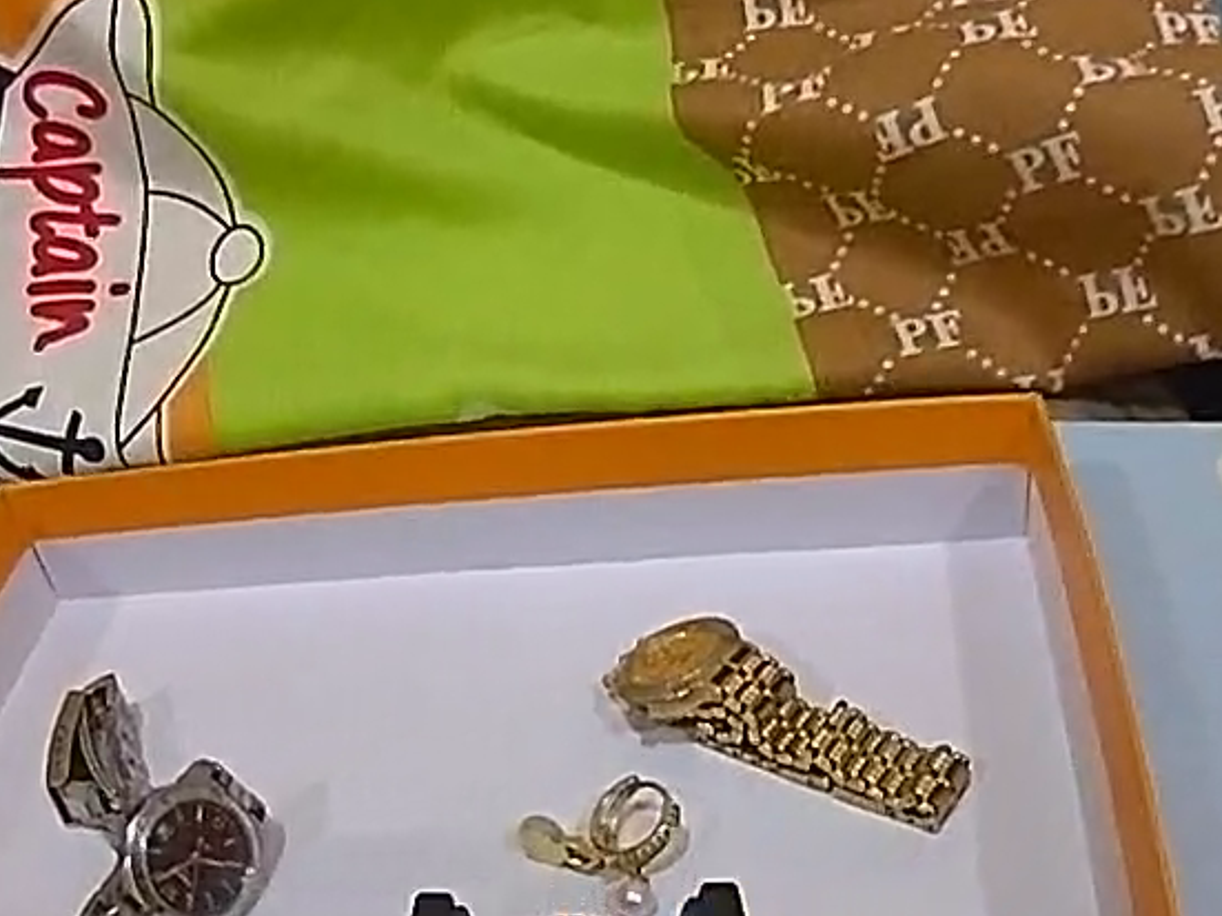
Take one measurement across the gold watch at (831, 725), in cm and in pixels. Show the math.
True size ~ 5.9 cm
Endpoints: (626, 654), (967, 773)
Size in the image = sqrt((967 - 626)**2 + (773 - 654)**2) = 361 px
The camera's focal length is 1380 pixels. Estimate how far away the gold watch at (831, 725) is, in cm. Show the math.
Distance = focal length * true size / size in the image = 1380 * 5.9 / 361 = 22.6 cm
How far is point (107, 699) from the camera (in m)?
0.24
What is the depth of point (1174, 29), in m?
0.28
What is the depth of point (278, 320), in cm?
35.5
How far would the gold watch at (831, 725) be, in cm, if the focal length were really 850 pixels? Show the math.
Distance = focal length * true size / size in the image = 850 * 5.9 / 361 = 13.9 cm
